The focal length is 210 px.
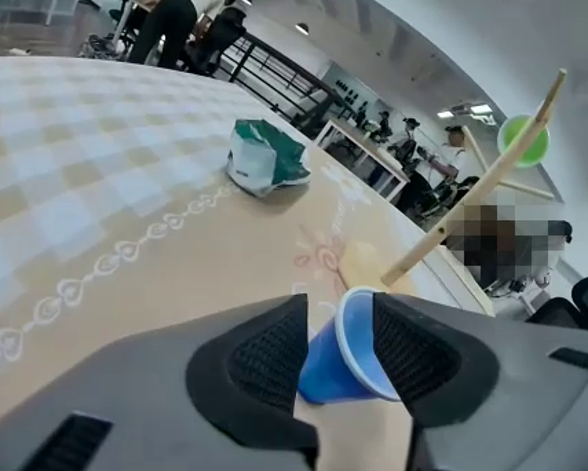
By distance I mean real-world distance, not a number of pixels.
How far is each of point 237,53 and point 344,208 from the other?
3.211 m

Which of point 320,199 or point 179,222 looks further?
point 320,199

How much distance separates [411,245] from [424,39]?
107.76 inches

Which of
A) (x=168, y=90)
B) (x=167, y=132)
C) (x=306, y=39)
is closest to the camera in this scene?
(x=167, y=132)

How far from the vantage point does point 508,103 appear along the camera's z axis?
1.368m

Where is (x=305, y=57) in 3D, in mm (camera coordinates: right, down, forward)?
(63, -3911, 3624)

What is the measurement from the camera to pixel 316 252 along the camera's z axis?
0.276m

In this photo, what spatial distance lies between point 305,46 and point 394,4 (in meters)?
2.811

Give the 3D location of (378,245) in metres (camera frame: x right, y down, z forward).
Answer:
(0.163, 0.024, 0.392)

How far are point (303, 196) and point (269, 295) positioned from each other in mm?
211

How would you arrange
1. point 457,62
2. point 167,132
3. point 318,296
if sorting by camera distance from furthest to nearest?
point 457,62 → point 167,132 → point 318,296

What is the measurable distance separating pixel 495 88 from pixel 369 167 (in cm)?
240.5

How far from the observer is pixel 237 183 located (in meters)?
0.274

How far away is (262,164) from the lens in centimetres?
24.4

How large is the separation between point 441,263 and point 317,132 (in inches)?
99.54

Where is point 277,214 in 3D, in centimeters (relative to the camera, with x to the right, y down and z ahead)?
(-2.3, -2.9, 28.7)

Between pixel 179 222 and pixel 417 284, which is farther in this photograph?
pixel 417 284

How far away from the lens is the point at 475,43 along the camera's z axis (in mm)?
1181

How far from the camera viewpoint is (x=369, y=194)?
0.618 meters

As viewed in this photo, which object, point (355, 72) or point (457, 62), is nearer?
point (457, 62)

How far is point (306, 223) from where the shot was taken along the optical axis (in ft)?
1.014

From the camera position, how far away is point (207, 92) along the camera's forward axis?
449 millimetres

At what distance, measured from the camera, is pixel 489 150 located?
2974 millimetres
